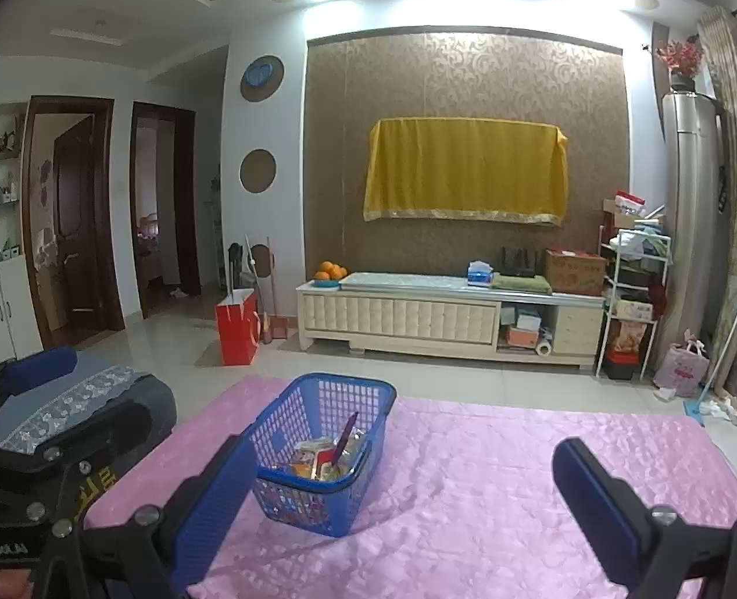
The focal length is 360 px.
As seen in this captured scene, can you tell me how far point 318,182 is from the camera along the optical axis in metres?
2.20

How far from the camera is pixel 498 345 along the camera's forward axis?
180.1 cm

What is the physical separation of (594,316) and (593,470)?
6.149 feet

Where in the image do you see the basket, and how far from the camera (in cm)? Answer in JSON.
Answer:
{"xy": [278, 423], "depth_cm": 51.0}

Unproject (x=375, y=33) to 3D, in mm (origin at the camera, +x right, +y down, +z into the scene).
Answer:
(-5, -1735, 1836)

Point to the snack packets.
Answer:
[324,455]

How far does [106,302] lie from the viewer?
2.50 m

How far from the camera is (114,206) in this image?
2373 mm

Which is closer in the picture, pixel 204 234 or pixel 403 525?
pixel 403 525

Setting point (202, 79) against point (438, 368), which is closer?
point (438, 368)

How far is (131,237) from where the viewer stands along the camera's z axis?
8.635 ft

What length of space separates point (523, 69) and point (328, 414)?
2.14 m

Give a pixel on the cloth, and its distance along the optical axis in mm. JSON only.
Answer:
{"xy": [490, 492], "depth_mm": 457}

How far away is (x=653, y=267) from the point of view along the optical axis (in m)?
1.41

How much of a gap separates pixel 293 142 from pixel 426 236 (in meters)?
1.07

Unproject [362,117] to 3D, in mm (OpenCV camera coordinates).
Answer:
(-60, -1130, 2007)

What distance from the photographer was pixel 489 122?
1754 millimetres

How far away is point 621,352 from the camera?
60.13 inches

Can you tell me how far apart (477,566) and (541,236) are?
1915 millimetres
